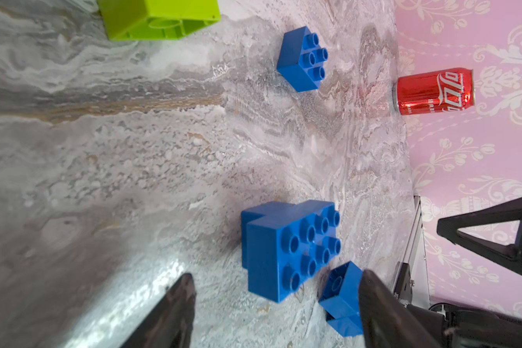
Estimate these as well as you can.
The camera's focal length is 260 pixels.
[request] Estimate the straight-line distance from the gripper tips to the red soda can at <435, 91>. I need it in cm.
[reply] 42.9 centimetres
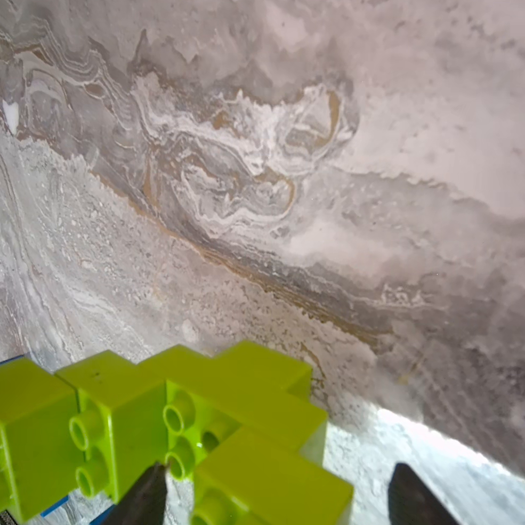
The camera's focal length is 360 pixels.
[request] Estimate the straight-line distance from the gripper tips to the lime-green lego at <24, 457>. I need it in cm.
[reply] 7.0 centimetres
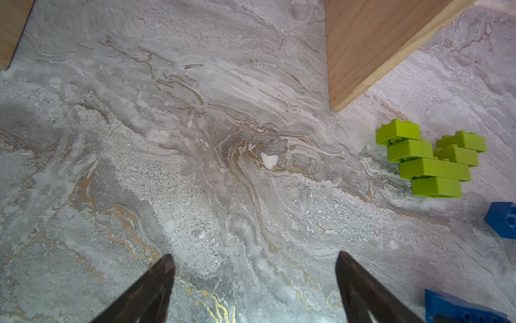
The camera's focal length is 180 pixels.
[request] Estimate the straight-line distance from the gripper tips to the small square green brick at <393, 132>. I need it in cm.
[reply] 22.4 centimetres
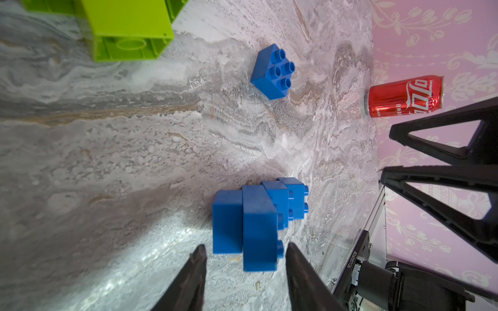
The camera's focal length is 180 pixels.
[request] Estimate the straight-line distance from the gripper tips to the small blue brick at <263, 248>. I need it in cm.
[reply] 0.9 centimetres
